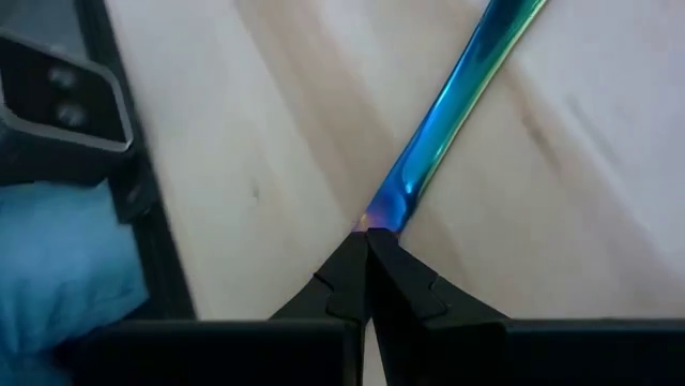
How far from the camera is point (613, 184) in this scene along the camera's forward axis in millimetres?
84

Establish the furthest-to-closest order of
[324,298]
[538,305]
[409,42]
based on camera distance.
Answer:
[409,42], [538,305], [324,298]

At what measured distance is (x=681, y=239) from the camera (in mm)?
78

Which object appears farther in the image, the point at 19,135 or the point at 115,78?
the point at 115,78

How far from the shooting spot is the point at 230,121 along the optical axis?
0.408ft

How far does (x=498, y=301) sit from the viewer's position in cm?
8.9

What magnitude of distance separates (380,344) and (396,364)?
0.015m

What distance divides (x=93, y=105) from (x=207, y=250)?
72mm

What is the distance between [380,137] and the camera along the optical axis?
0.345 feet

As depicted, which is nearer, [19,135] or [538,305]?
[538,305]

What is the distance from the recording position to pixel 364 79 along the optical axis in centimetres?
11.0

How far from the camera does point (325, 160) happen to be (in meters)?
0.110

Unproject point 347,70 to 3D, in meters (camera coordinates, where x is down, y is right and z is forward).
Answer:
(-0.039, 0.002, 0.112)

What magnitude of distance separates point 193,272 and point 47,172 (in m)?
0.070

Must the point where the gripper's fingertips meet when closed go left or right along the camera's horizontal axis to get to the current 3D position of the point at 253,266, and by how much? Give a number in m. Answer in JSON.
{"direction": "left", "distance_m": 0.039}

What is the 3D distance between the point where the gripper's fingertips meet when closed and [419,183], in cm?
2.6

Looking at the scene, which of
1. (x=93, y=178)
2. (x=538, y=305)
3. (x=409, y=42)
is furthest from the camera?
(x=93, y=178)

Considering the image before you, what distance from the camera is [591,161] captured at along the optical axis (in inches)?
3.40

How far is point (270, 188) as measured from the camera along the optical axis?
115 mm

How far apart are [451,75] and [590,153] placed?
41 mm

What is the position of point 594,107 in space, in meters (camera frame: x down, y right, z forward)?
(-0.022, 0.065, 0.088)

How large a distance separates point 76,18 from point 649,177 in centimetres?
22.2

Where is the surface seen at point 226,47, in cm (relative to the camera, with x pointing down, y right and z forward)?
(-5.4, -4.3, 13.0)

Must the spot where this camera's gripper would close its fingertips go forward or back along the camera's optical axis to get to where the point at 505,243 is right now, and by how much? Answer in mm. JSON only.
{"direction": "back", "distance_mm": 19}

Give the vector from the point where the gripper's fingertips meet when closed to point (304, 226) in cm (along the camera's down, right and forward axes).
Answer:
(-0.8, -2.2, 0.0)

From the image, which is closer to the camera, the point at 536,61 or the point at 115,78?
the point at 536,61

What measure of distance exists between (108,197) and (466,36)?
0.144 m
